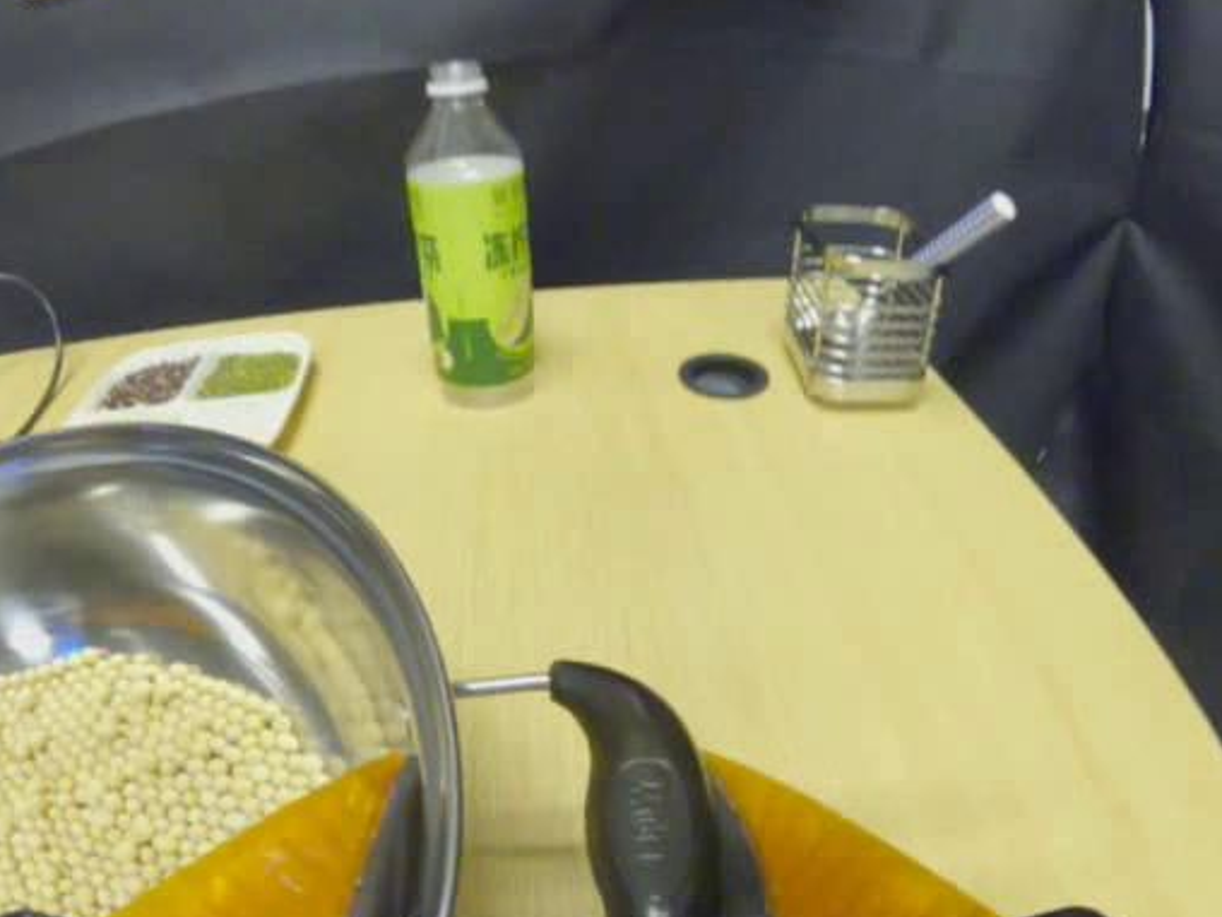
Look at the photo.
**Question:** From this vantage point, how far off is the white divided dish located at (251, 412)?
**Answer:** 17.3 inches

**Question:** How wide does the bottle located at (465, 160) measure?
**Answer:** 2.4 inches

